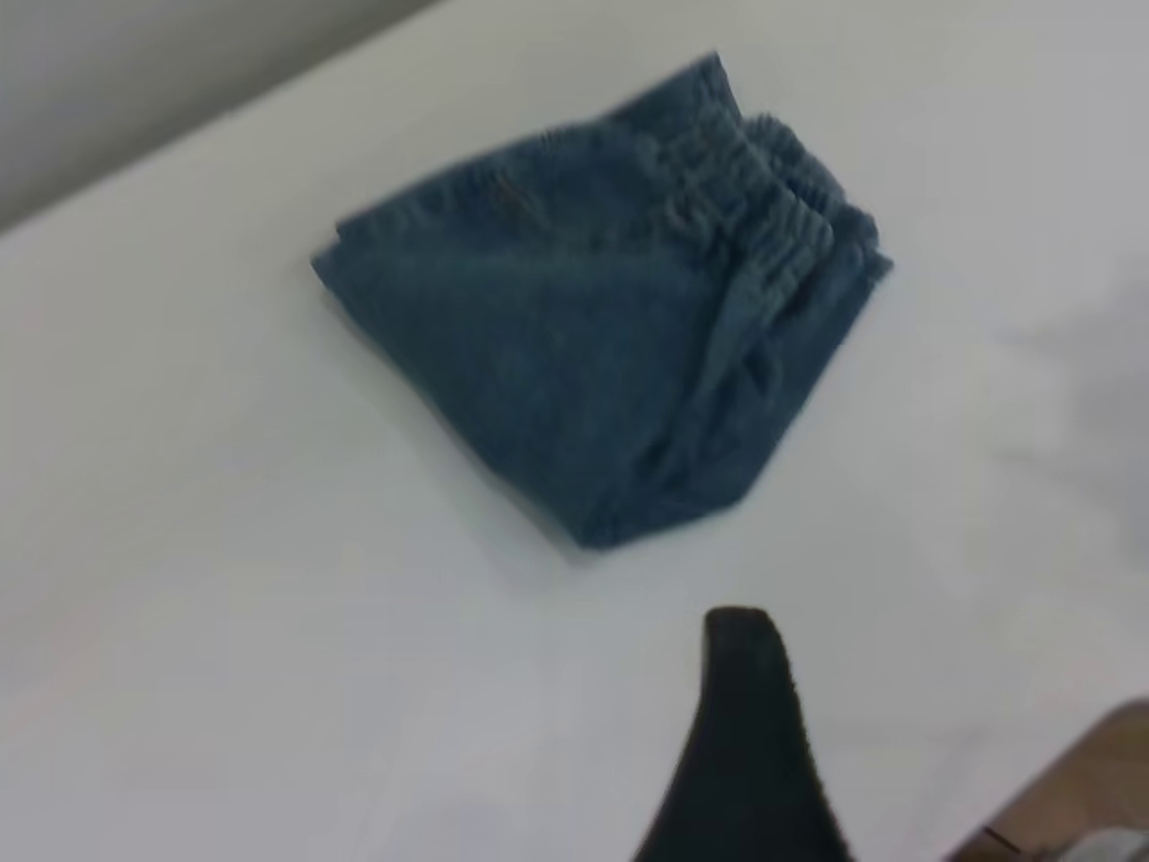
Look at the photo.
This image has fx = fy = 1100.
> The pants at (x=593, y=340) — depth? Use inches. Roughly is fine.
22 inches
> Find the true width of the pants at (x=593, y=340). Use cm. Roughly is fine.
26 centimeters
